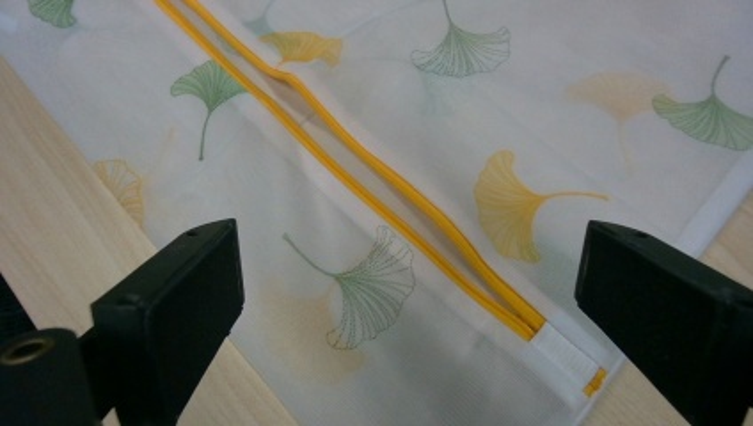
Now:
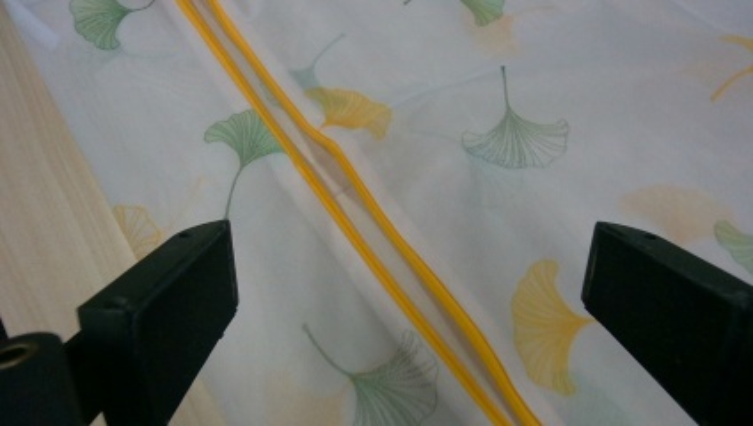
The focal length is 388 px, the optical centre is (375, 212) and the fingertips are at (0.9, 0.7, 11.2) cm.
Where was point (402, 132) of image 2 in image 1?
[354, 59]
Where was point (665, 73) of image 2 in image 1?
out of view
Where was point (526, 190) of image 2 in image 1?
[477, 94]
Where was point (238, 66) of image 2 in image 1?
[194, 24]
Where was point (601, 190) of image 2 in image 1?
[546, 85]
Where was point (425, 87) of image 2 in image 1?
[370, 17]
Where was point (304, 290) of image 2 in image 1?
[281, 207]
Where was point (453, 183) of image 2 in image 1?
[408, 97]
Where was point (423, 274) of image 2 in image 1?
[389, 177]
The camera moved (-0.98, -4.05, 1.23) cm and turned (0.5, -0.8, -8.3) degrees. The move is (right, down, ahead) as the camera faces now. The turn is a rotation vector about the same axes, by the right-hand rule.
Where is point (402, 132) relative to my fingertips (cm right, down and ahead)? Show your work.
Match in image 1: (354, 59)
Lens distortion: small
Without the rotation = (354, 59) rotated by (-0.5, 0.8, 8.3) degrees = (381, 62)
Disparity in y = 62 - 132 = -70 px
Pixels from centre = 62 - 212 = -150 px
Depth = (focal length * move down - pixels from centre * move ahead) / disparity = (388 * (-4.05) - (-150) * 1.23) / (-70) = (-1571.4 - (-184.5)) / (-70) = -1386.9 / (-70) = 19.8 cm
Right of the camera = (x - centre x) * depth / focal length = (402 - 375) * 19.8 / 388 = 1.4 cm
Down from the camera = (y - centre y) * depth / focal length = (132 - 212) * 19.8 / 388 = -4.1 cm
From the fingertips = (right, down, depth) - fingertips = (1.4, -4.1, 19.8) - (0.9, 0.7, 11.2) = (0.5, -4.8, 8.6) cm
Between the fingers? no
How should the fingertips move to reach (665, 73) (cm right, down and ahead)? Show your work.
Match in image 1: out of view, so can't triangulate
Depth ~ 21.5 cm
Right of the camera ~ 16.2 cm
Down from the camera ~ -7.8 cm
From the fingertips = (right, down, depth) - fingertips = (16.2, -7.8, 21.5) - (0.9, 0.7, 11.2) = (15.3, -8.5, 10.3) cm
Between the fingers? no
